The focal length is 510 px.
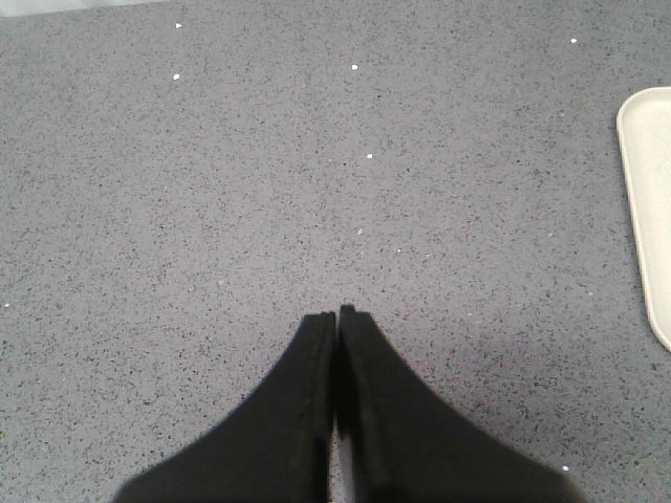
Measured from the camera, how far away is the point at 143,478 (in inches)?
2.48

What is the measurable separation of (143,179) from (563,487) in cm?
47.8

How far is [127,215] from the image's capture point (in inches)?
18.42

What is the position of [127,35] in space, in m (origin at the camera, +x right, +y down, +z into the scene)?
(-0.236, -0.219, 0.586)

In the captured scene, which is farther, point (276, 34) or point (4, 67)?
point (4, 67)

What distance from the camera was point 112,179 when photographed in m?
0.491

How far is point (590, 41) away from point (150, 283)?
438 millimetres

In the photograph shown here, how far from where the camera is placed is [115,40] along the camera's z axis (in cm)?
58.5

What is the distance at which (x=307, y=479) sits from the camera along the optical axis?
6.3 cm

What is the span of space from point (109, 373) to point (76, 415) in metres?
0.037

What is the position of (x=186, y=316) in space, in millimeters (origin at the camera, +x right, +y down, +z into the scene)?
(-119, 71, 410)

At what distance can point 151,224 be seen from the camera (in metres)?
0.458

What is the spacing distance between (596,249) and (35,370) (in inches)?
17.37

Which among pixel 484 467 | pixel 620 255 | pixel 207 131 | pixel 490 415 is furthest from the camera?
pixel 207 131

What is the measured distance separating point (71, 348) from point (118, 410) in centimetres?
7.1

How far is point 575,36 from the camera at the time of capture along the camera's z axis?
46.9 cm

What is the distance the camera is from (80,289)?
0.441 m

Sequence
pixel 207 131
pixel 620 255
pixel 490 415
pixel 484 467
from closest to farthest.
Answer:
pixel 484 467
pixel 490 415
pixel 620 255
pixel 207 131

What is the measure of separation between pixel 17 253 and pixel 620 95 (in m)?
0.544

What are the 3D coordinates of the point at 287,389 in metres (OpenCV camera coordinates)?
(-0.008, 0.027, 0.086)

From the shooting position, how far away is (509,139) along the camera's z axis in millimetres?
431

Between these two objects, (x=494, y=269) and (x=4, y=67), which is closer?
(x=494, y=269)

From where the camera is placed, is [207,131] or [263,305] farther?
[207,131]
